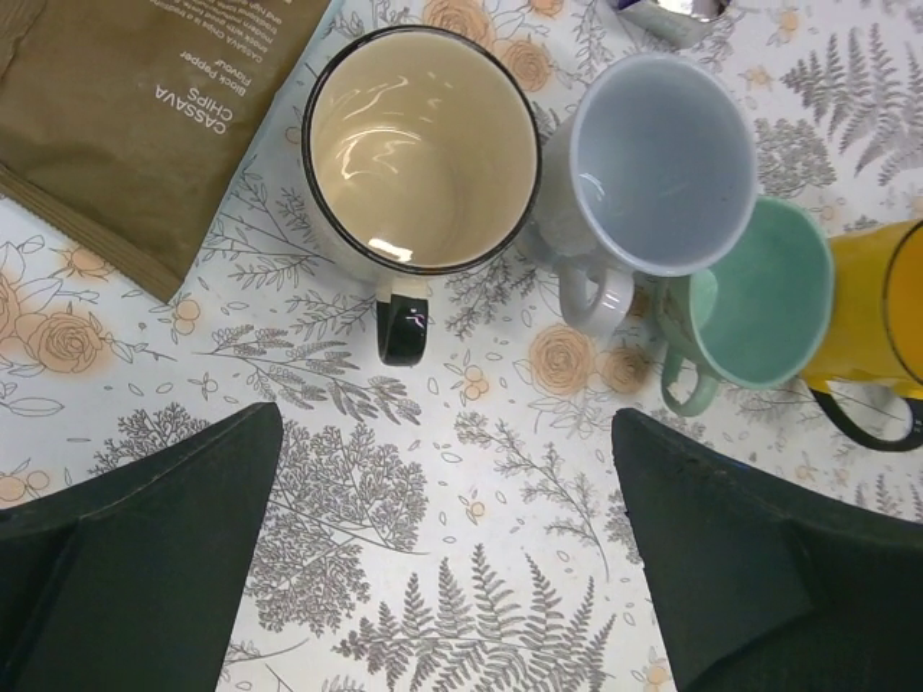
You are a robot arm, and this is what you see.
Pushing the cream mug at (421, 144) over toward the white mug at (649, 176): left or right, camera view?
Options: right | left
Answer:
right
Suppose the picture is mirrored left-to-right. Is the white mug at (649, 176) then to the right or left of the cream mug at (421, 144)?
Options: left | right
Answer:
left
